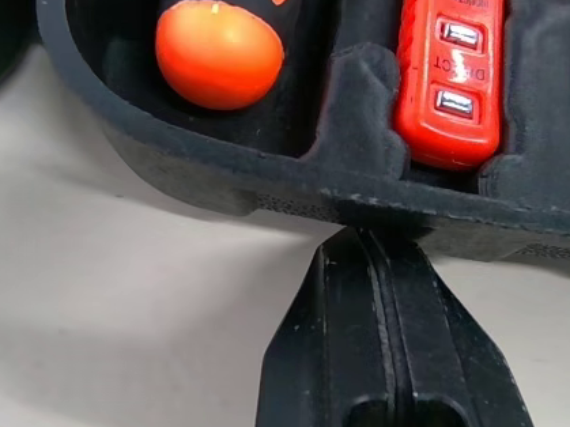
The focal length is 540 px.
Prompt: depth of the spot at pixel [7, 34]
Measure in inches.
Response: 4.0 inches

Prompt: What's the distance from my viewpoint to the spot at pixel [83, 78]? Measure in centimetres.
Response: 7.7 centimetres

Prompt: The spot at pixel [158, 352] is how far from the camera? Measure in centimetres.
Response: 9.2 centimetres

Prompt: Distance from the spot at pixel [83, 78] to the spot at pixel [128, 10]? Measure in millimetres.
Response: 27 millimetres

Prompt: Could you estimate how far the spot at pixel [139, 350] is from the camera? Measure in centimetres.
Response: 9.2 centimetres

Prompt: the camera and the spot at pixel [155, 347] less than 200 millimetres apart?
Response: yes

